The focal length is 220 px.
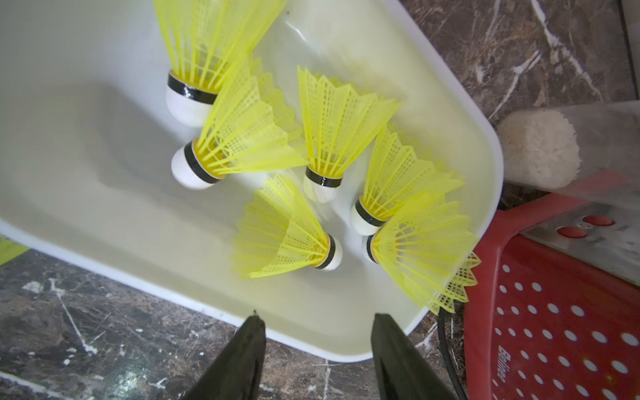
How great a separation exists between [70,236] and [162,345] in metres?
0.127

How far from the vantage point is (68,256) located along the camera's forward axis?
0.091 metres

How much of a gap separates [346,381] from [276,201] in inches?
8.42

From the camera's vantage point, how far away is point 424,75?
0.362ft

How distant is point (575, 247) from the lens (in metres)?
0.169

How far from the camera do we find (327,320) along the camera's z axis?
0.155 meters

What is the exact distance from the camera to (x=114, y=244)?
11.0 centimetres

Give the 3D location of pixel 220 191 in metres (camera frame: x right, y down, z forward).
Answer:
(-0.069, -0.005, 0.158)

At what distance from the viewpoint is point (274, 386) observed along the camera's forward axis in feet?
0.730

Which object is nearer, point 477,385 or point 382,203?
point 382,203

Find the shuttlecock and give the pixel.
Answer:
(287, 242)

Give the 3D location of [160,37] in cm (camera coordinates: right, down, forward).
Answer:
(-9.0, -8.5, 12.7)

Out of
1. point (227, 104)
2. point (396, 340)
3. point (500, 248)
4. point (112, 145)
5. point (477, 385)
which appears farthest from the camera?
point (477, 385)

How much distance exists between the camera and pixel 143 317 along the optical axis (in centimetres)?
17.1

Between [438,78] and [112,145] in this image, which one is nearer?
[438,78]

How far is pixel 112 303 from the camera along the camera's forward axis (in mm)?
163

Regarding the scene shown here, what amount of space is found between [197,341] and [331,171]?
174mm

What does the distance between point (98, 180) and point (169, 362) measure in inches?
5.80
